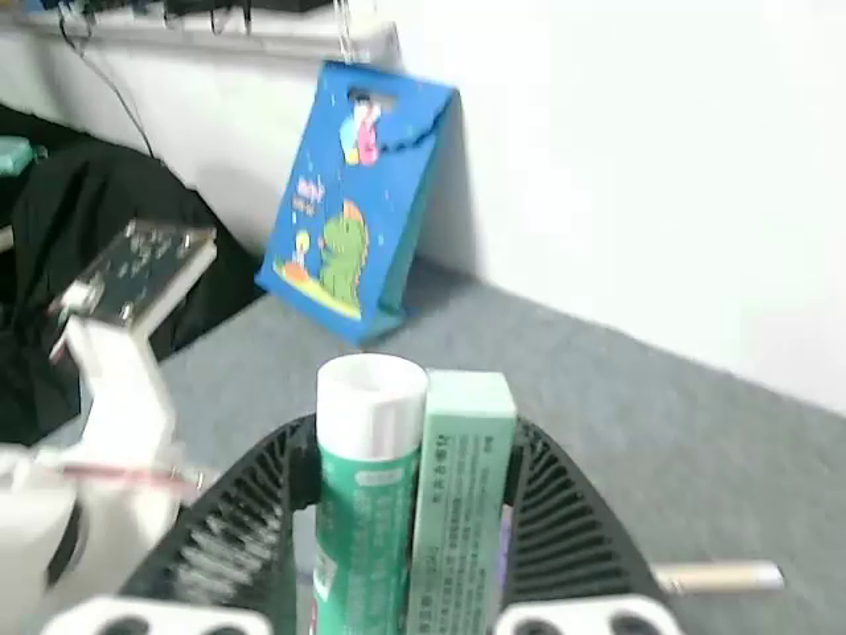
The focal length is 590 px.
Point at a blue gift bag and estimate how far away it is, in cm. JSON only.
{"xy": [357, 199], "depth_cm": 62.2}
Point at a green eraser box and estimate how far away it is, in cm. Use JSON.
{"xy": [458, 496], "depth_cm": 12.2}
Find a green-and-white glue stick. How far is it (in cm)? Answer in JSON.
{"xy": [365, 509], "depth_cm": 11.8}
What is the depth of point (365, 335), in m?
0.604
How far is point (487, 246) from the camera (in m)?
0.652
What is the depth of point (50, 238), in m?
0.918
